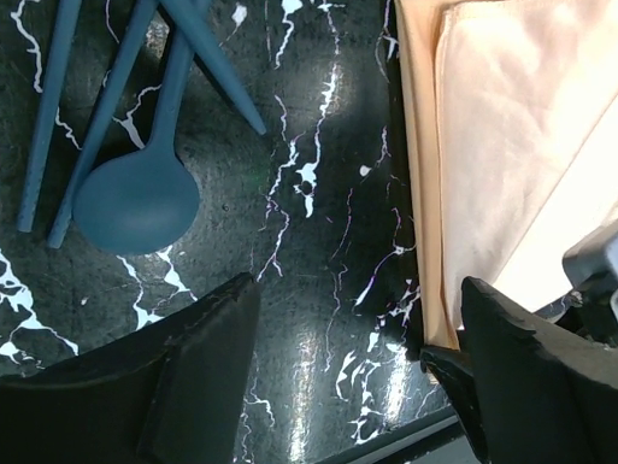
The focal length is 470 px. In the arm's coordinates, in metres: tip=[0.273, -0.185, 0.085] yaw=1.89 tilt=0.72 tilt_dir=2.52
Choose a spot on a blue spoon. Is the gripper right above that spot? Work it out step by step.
Blue spoon: at (135, 205)
Going straight down, the gripper lands at: (263, 202)
Gap right in the picture: about -0.052 m
Gap up in the picture: about 0.016 m
Picture right, in the arm's axes = (cos(yaw), sin(yaw)) = (cos(1.89), sin(1.89)) = (-0.314, 0.949)
Picture up, in the arm's axes = (-sin(yaw), cos(yaw)) = (-0.949, -0.314)
Move = gap right * picture right + gap up * picture up = -0.052 * (-0.314, 0.949) + 0.016 * (-0.949, -0.314) = (0.001, -0.054) m
Goal = tip + move = (0.273, -0.185) + (0.001, -0.054) = (0.274, -0.239) m
Length of the move = sqrt(0.001^2 + (-0.054)^2) = 0.054 m
Lined up (within 0.02 m)? 0.054 >= 0.02, so no
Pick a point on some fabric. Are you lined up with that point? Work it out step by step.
Fabric: at (534, 72)
Going straight down, the gripper lands at: (263, 202)
Gap right in the picture: about 0.167 m
Gap up in the picture: about 0.043 m
Picture right, in the arm's axes = (cos(yaw), sin(yaw)) = (cos(1.89), sin(1.89)) = (-0.314, 0.949)
Picture up, in the arm's axes = (-sin(yaw), cos(yaw)) = (-0.949, -0.314)
Move = gap right * picture right + gap up * picture up = 0.167 * (-0.314, 0.949) + 0.043 * (-0.949, -0.314) = (-0.093, 0.145) m
Goal = tip + move = (0.273, -0.185) + (-0.093, 0.145) = (0.180, -0.040) m
Length of the move = sqrt((-0.093)^2 + 0.145^2) = 0.172 m
Lined up (within 0.02 m)? 0.172 >= 0.02, so no
